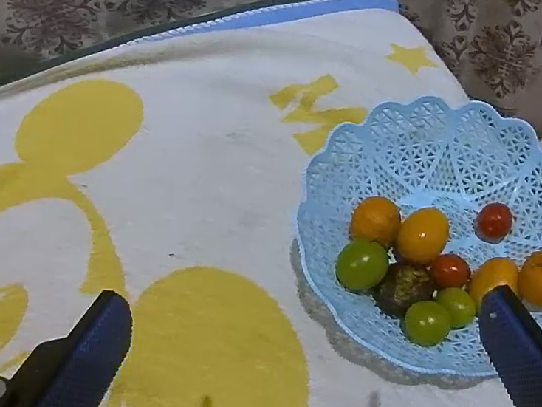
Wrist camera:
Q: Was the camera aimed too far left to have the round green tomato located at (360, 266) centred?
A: Yes.
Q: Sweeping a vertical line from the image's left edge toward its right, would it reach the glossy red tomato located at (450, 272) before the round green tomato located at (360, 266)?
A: No.
